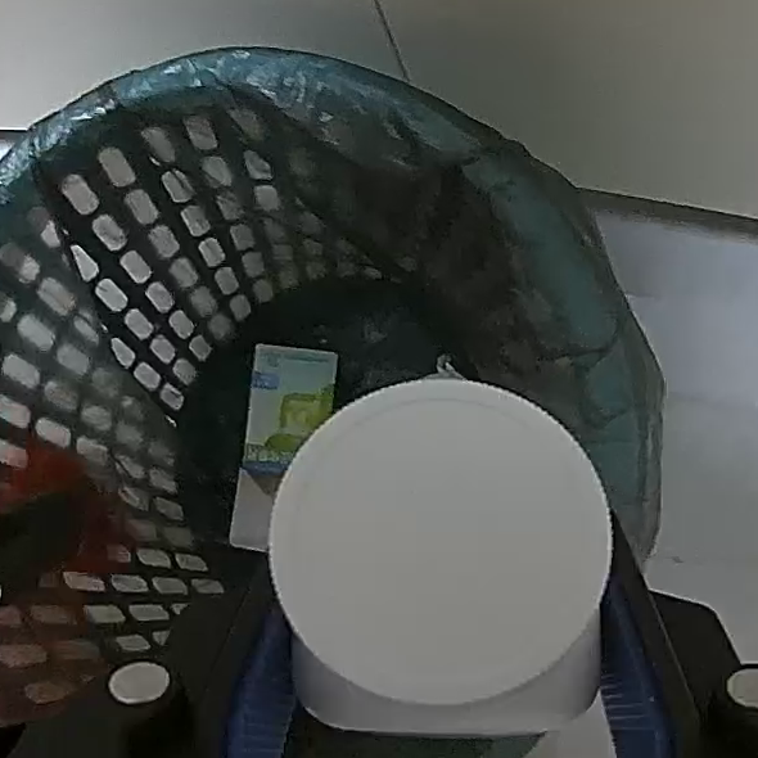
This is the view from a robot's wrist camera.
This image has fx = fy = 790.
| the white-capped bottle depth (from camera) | 9.2cm |
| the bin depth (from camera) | 33.5cm |
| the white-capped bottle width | 4.0cm |
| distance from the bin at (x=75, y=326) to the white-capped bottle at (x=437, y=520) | 30.0cm |
